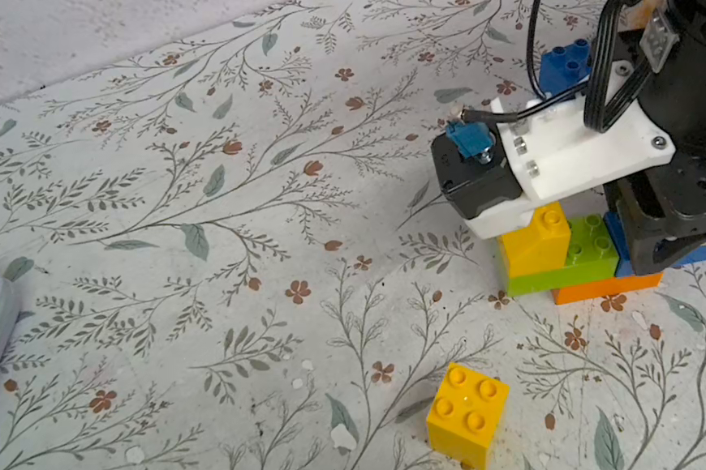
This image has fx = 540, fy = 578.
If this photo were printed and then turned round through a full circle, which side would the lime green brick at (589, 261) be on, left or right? right
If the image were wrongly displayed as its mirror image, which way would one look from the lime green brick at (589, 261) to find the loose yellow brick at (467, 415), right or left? right
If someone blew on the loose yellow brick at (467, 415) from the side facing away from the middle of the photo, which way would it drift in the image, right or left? left
